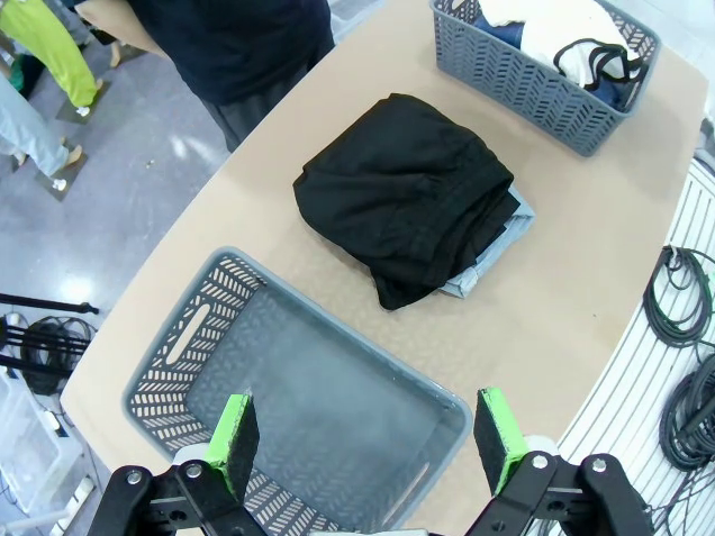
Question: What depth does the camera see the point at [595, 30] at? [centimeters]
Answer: 37.3 cm

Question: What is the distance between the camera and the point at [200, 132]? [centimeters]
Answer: 167.1 cm

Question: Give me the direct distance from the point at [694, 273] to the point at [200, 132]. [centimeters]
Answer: 183.8 cm

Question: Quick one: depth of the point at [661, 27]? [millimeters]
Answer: 1178 mm

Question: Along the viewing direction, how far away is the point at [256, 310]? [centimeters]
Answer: 50.7 cm

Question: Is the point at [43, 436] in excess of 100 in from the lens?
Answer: no

